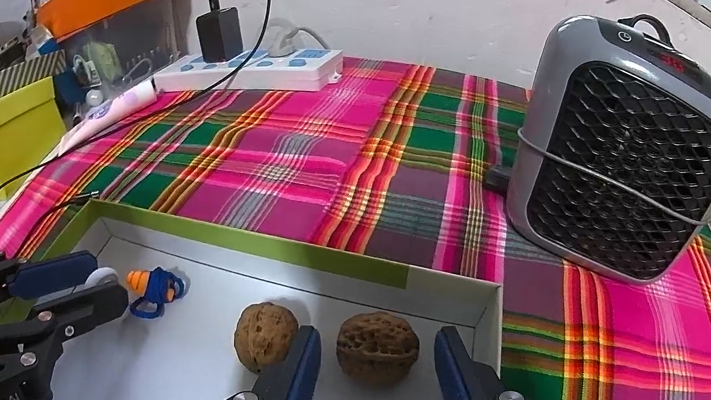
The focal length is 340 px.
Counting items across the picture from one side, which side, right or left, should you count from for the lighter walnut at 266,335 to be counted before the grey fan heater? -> Left
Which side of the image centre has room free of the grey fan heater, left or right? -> Left
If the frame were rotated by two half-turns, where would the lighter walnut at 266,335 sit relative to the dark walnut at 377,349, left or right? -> Left
